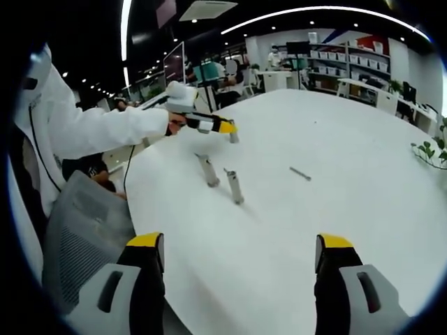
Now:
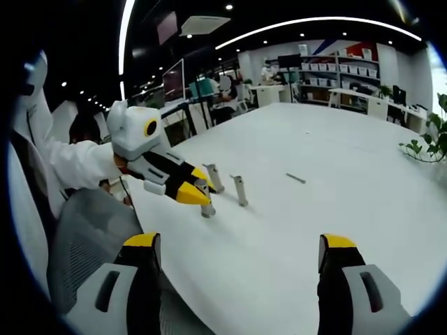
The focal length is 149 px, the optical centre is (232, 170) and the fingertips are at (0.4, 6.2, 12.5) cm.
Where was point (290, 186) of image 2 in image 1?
[292, 182]
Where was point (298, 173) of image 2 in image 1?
[302, 168]
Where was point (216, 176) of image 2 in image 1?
[209, 168]
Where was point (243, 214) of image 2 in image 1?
[238, 212]
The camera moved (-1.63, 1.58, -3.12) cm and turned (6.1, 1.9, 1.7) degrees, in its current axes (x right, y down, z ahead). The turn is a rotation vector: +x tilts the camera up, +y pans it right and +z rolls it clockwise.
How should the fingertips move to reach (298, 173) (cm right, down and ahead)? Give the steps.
In image 1: (302, 168)
Lens distortion: small
With the camera's turn undone = (302, 168) rotated by (-6.1, -1.9, -1.7) degrees = (296, 182)
Parallax in y = 182 - 173 = 9 px, too small to triangulate
Depth by eye ~ 32.0 cm
Right of the camera ~ 15.2 cm
Down from the camera ~ 0.6 cm
From the fingertips = (right, down, depth) - fingertips = (15.2, 0.6, 32.0) - (0.4, 6.2, 12.5) = (14.8, -5.6, 19.5) cm
Between the fingers? no
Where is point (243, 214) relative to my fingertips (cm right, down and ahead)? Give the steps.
In image 1: (238, 212)
Lens distortion: small
With the camera's turn undone = (238, 212) rotated by (-6.1, -1.9, -1.7) degrees = (235, 230)
Parallax in y = 230 - 214 = 16 px
Pixels from centre = 230 - 170 = 60 px
Depth = (focal length * move down - pixels from centre * move ahead) / parallax = (149 * 1.58 - 60 * (-3.12)) / 16 = (235.42 - (-187.2)) / 16 = 422.62 / 16 = 26.4 cm
Right of the camera ~ 2.0 cm
Down from the camera ~ 8.0 cm
From the fingertips = (right, down, depth) - fingertips = (2.0, 8.0, 26.4) - (0.4, 6.2, 12.5) = (1.6, 1.8, 13.9) cm
Between the fingers? no
